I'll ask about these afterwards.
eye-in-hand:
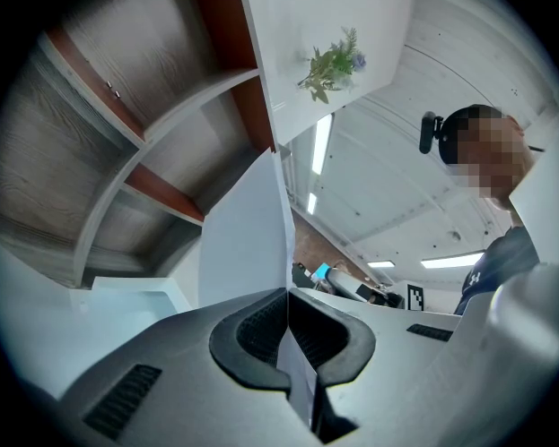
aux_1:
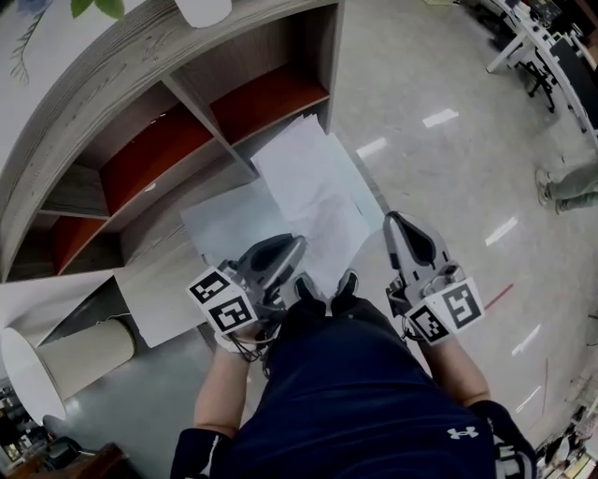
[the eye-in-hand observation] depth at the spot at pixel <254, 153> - 0.411 meters
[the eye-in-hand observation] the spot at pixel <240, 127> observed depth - 0.336 meters
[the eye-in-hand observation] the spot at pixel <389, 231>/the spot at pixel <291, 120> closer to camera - the spot at pixel <291, 120>
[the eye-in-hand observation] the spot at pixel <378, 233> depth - 2.801 meters
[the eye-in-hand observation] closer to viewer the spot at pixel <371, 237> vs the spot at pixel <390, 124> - the spot at pixel <390, 124>
